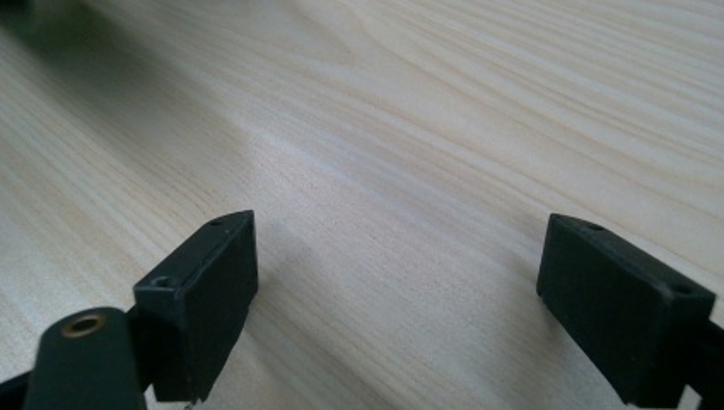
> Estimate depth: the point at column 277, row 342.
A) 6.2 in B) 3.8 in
B
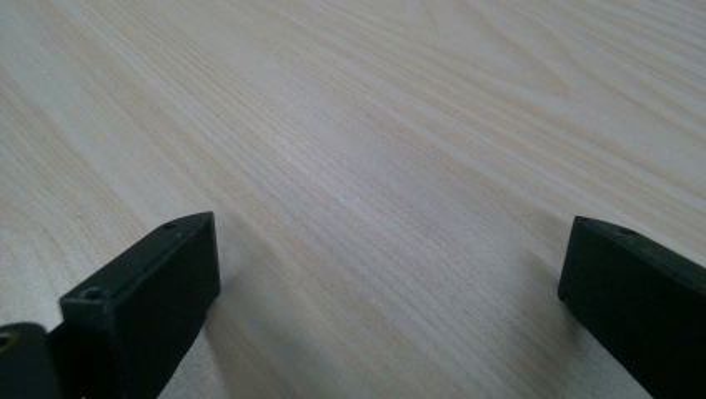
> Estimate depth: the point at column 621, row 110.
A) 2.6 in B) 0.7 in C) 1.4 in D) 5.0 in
D
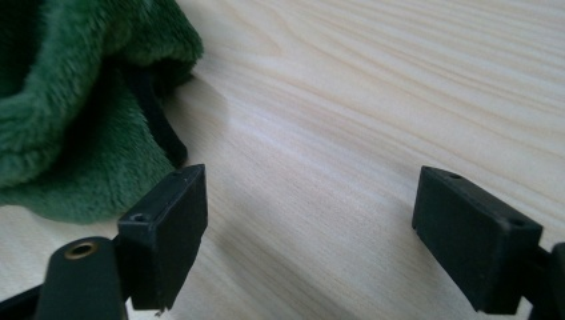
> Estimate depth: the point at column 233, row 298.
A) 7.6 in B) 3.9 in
B
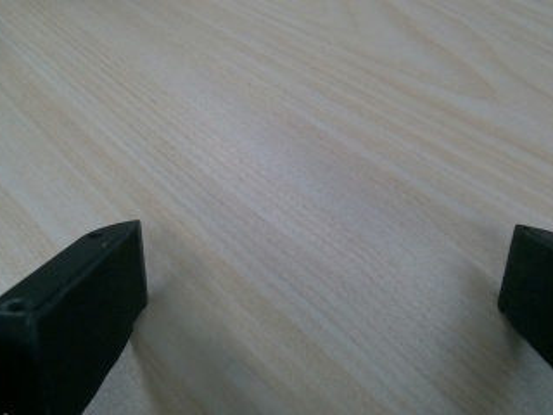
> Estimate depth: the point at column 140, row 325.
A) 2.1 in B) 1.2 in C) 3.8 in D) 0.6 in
C
